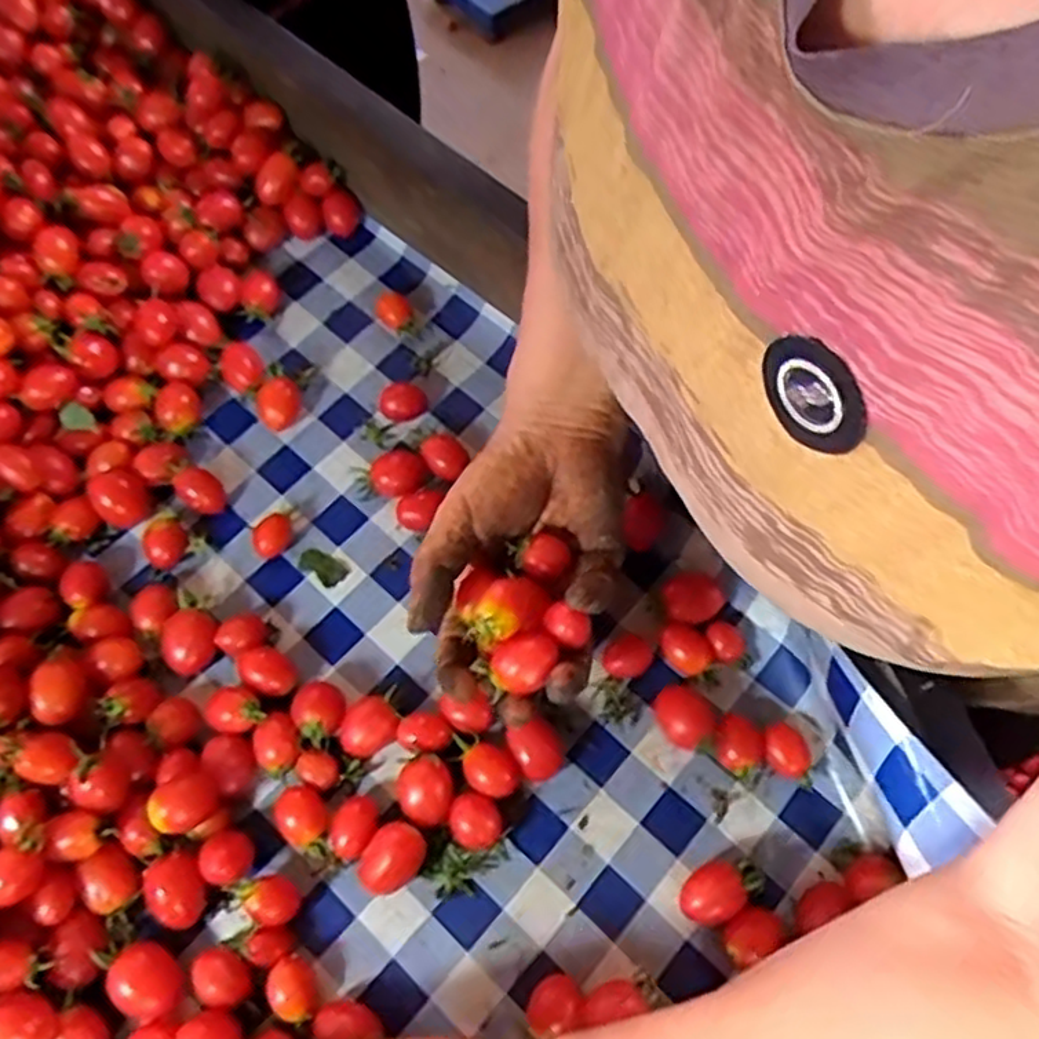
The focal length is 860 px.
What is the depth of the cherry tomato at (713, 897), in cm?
40.4
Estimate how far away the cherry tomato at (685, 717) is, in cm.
43.8
